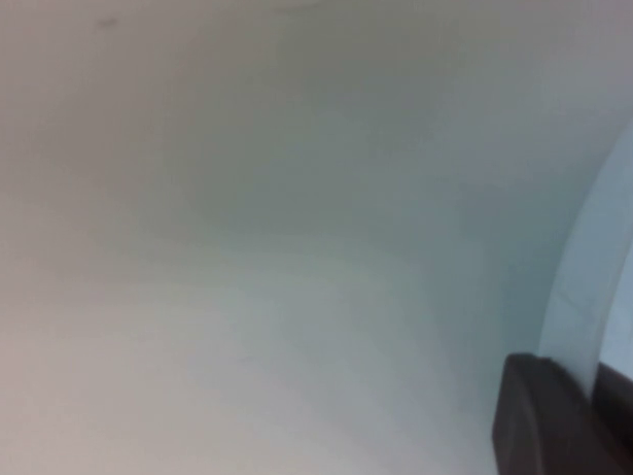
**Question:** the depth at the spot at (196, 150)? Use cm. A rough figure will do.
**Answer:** 14 centimeters

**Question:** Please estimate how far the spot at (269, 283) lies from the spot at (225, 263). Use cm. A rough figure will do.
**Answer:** 1 centimeter

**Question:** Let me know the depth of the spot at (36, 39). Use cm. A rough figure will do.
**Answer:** 13 centimeters

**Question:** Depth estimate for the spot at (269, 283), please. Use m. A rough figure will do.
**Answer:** 0.14 meters

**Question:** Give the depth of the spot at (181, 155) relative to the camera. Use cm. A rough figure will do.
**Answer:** 14 centimeters

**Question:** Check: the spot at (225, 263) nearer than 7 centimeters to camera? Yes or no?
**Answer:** No

